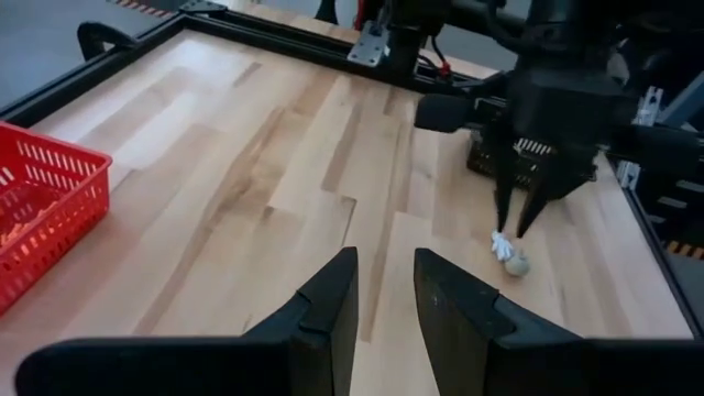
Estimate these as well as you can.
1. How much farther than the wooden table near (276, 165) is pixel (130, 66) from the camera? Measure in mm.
Approximately 80 millimeters.
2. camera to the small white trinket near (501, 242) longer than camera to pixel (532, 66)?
yes
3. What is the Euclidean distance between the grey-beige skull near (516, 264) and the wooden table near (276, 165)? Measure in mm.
Roughly 277 millimeters in a straight line.
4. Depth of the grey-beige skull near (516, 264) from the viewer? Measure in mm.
Approximately 356 millimeters.
